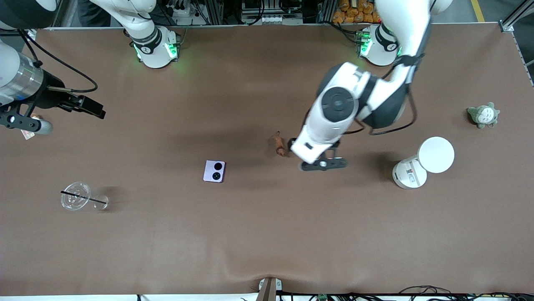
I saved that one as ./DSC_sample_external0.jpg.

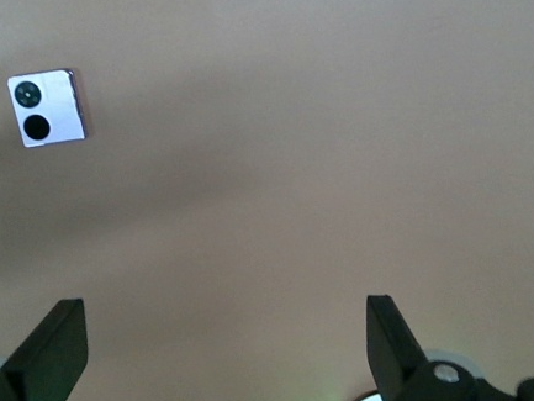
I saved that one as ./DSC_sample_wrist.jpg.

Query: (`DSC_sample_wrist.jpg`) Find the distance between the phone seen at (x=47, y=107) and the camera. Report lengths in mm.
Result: 553 mm
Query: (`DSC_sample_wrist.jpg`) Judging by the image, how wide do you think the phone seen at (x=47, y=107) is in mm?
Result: 78 mm
